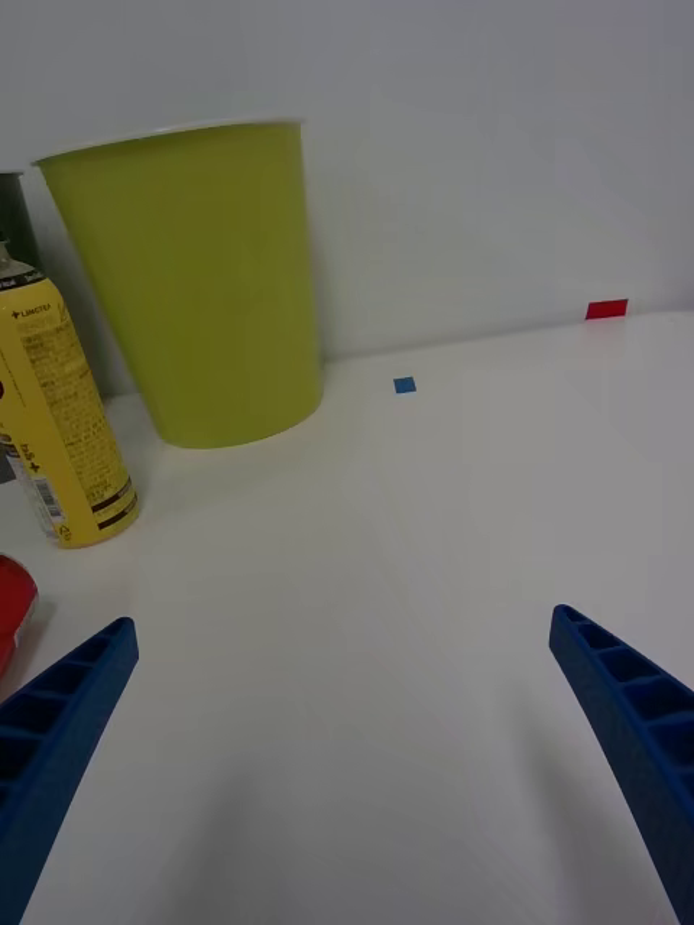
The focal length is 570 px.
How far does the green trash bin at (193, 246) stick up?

8.7 in.

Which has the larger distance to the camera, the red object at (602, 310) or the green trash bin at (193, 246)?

The red object.

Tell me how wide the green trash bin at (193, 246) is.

6.5 in.

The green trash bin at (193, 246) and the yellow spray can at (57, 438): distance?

6.2 in.

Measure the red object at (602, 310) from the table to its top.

0.6 in.

